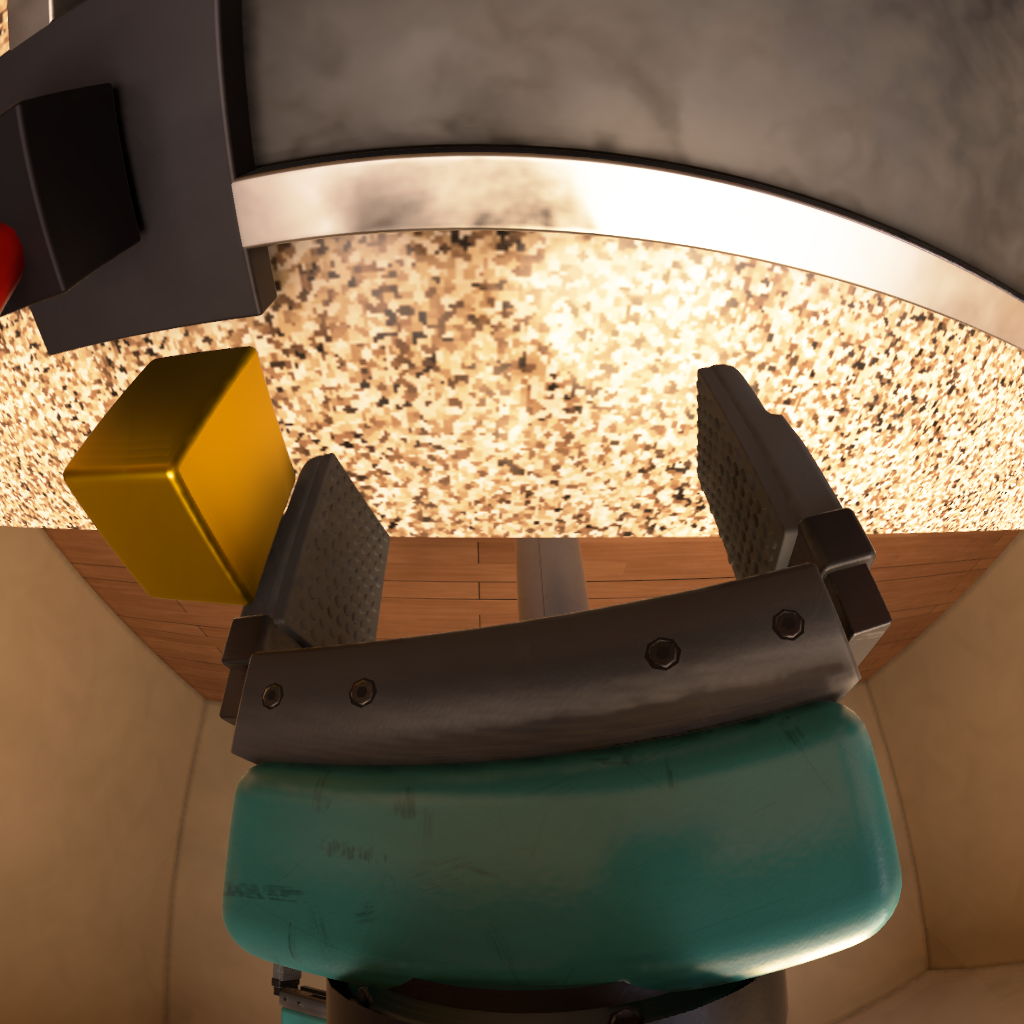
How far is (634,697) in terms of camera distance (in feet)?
0.188

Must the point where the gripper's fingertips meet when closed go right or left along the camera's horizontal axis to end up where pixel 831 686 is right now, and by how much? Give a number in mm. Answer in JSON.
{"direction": "right", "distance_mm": 37}

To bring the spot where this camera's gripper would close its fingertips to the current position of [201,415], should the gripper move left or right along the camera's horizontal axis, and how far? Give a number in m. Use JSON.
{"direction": "left", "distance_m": 0.057}

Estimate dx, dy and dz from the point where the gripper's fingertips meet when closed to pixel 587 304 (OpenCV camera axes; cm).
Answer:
(3.0, -7.8, 7.2)

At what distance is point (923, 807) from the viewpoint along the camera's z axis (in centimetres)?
241.8

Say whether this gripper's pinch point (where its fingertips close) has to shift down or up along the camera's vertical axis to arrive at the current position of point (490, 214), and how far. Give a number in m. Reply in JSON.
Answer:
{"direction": "up", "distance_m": 0.091}

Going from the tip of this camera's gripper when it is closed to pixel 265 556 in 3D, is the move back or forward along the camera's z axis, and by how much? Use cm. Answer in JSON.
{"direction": "back", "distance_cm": 3.2}

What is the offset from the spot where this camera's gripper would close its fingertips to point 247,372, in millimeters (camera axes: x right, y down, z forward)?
(-57, -15, -44)

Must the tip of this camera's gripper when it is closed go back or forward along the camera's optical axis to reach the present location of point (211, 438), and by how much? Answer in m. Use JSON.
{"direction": "back", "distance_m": 0.056}

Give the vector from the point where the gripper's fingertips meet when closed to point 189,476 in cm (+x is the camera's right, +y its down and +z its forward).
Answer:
(-5.6, 0.8, -6.2)

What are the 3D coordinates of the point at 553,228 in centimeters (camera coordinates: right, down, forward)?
(1.5, -10.1, 15.5)

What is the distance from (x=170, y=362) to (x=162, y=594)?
5.1cm

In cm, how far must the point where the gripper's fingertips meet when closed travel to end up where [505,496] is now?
16.1

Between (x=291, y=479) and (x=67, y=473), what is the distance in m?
0.057

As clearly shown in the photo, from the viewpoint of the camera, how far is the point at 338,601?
112 millimetres

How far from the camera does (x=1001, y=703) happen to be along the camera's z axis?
194.5cm

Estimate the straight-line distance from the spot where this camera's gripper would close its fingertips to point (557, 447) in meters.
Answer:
0.137

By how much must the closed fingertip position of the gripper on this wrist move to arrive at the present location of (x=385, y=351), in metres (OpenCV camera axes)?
(-0.062, -0.062, 0.086)

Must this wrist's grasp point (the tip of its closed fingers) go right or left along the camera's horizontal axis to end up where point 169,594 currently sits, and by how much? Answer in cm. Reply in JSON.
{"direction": "left", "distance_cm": 7.8}

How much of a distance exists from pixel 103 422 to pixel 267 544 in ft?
0.149
